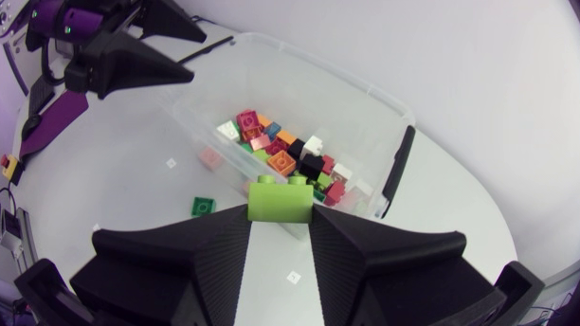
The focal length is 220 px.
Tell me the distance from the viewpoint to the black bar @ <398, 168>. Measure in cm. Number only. 17.7
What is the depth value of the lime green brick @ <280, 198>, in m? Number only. 0.103
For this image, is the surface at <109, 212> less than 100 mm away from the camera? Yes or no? no
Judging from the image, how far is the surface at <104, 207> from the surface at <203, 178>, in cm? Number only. 20.7
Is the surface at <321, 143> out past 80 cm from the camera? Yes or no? no
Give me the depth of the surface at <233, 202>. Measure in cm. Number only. 32.9
